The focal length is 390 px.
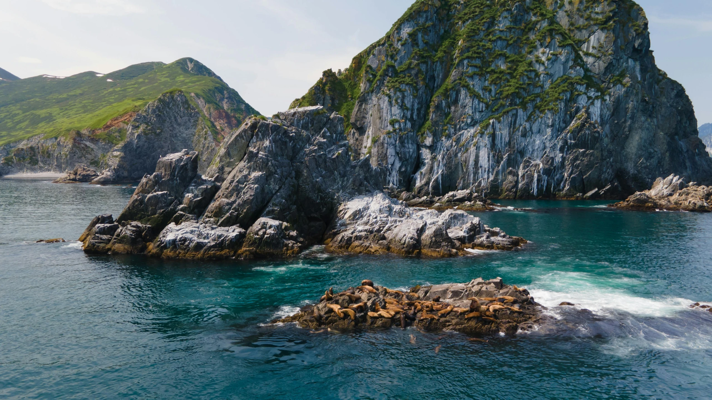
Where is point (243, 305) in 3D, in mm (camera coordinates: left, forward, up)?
(10869, 37438, -10171)

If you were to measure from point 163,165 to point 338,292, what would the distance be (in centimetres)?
4067

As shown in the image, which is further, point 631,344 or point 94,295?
point 94,295

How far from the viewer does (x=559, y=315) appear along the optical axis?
3331 centimetres

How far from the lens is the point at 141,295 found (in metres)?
39.9

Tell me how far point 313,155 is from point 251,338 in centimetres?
4342

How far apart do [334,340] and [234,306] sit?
1213 cm

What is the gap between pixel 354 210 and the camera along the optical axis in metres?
65.8

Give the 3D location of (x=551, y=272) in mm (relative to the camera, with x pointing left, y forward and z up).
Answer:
(-23543, 46625, -8751)

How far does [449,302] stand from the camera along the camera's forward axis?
116 feet

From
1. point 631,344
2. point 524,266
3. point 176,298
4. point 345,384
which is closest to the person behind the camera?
point 345,384

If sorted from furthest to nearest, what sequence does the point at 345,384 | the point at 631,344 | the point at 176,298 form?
the point at 176,298
the point at 631,344
the point at 345,384

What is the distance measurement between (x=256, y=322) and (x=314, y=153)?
41.1m

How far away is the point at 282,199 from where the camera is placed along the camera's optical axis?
62375 mm

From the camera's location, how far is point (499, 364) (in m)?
26.5

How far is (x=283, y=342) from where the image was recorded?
29.8m

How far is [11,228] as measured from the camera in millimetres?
71000

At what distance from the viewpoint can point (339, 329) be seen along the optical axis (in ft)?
106

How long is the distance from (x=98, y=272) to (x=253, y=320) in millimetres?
26109

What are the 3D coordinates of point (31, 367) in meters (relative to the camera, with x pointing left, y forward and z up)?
(21.92, 26.14, -11.30)

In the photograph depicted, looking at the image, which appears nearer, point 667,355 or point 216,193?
point 667,355

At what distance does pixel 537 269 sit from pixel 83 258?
2364 inches

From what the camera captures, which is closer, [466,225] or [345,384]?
[345,384]
